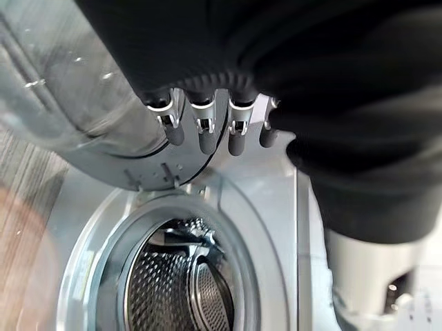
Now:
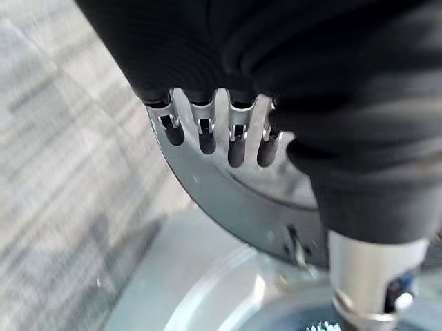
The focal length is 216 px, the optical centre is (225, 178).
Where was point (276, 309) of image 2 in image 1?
[136, 219]
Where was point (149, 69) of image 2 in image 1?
on the gripper
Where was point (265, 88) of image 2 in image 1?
on the gripper
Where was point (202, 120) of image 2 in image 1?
on the gripper
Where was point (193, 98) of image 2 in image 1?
on the gripper
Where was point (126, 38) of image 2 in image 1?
on the gripper
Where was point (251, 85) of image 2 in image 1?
on the gripper
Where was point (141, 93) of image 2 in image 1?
on the gripper
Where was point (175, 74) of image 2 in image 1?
on the gripper
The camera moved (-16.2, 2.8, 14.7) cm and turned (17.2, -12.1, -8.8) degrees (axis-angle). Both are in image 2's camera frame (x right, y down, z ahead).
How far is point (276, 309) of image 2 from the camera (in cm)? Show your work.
Same point in image 1: (136, 219)
Lens distortion: small
Corrected for the turn = (136, 219) rotated by (-17.2, 12.1, 8.8) degrees = (170, 275)
Parallax in x = 170 - 276 = -106 px
Pixels from centre = 170 - 225 = -55 px
Depth = (focal length × move right - pixels from centre × move ahead) / parallax = (216 × (-16.2) - (-55) × 14.7) / (-106) = (-3499.2 - (-808.5)) / (-106) = -2690.7 / (-106) = 25.4 cm
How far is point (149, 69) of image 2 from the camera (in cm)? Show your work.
Same point in image 1: it moves with the camera, so can't triangulate
Estimated depth ≈ 7.6 cm
